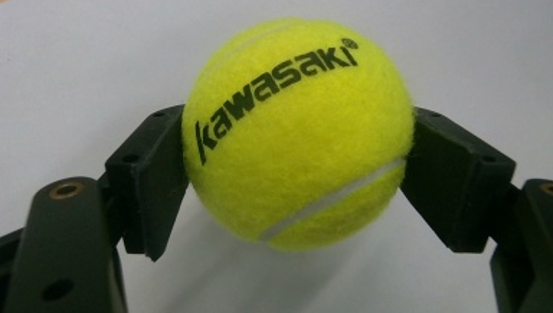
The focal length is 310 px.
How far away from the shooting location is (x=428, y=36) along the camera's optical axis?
19.6 centimetres

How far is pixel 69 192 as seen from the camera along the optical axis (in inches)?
2.88

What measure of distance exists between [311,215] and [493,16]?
8.83 inches

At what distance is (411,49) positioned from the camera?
190 millimetres

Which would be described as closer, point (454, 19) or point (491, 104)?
point (491, 104)

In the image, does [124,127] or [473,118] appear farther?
[473,118]

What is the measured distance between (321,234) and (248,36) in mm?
48

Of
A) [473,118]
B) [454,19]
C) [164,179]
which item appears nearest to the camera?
[164,179]

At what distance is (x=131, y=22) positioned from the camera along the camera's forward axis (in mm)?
177

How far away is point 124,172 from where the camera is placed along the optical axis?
70mm

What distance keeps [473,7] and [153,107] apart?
214 mm

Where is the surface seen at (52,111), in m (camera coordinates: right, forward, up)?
(-0.112, 0.154, 0.022)

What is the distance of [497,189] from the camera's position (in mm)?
75

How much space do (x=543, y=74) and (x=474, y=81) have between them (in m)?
0.048

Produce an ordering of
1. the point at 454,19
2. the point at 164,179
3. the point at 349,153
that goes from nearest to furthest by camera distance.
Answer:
the point at 349,153 → the point at 164,179 → the point at 454,19

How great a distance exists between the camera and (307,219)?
66 mm

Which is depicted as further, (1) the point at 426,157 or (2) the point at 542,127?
(2) the point at 542,127

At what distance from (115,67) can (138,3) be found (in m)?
0.046

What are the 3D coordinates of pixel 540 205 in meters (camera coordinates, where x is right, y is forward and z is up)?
(0.056, 0.067, -0.010)

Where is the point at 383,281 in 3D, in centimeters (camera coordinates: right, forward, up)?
(4.8, 14.1, -5.6)

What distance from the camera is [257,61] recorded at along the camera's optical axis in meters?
0.064

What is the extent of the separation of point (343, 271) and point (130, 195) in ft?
0.337

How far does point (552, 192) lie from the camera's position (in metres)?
0.072
